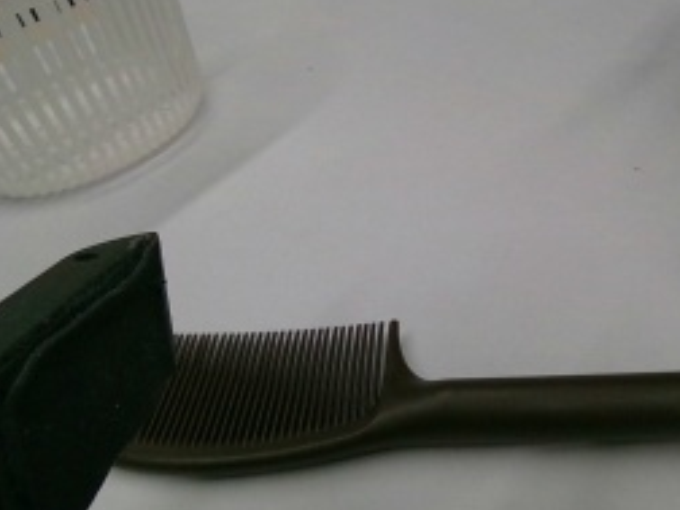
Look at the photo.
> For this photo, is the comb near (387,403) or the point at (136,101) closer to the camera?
It looks like the comb near (387,403) is nearer.
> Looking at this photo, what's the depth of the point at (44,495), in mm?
Estimated at 68 mm.
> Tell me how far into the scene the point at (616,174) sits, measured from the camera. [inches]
Maybe 9.7 in.
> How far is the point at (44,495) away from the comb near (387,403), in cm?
My estimate is 11.8 cm.
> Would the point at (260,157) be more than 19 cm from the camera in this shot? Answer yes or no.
yes
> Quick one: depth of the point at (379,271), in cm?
22.6 cm from the camera.
